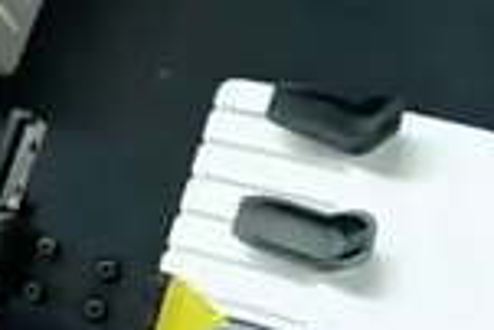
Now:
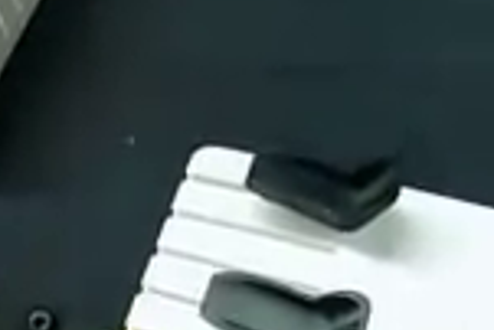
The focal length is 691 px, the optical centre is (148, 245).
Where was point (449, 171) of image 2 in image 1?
[451, 96]
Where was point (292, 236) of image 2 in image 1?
[309, 159]
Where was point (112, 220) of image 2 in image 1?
[151, 150]
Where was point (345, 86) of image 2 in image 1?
[353, 18]
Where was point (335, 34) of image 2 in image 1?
out of view
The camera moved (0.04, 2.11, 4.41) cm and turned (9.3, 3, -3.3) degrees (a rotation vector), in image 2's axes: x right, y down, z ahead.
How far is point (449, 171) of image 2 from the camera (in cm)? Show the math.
In image 1: (451, 96)
Lens distortion: too large to triangulate
Depth by eye ~ 30.5 cm
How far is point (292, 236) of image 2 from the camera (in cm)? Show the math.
In image 1: (309, 159)
Lens distortion: small
Without the rotation = (309, 159) rotated by (-9.3, -3, 3.3) degrees = (272, 280)
Parallax in y = 280 - 236 = 44 px
Pixels from centre = 280 - 245 = 35 px
Depth = (focal length * move down - pixels from centre * move ahead) / parallax = (691 * 2.11 - 35 * 4.41) / 44 = (1458.01 - 154.35) / 44 = 1303.66 / 44 = 29.6 cm
